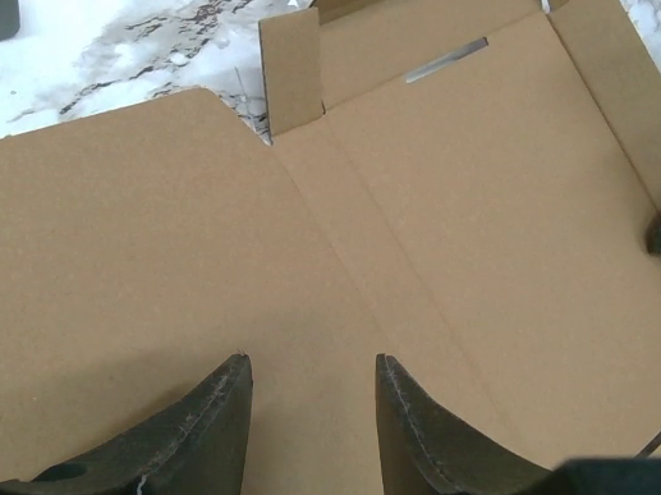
(1) what's the side-to-side gap from the fingers to the cardboard near x=116, y=246
Options: right by 59 millimeters | left by 59 millimeters
Solution: left by 59 millimeters
(2) What forward distance along the gripper's pointing direction separates the fingertips from the cardboard near x=116, y=246?
Options: 13 millimeters | 22 millimeters | 38 millimeters
Solution: 38 millimeters
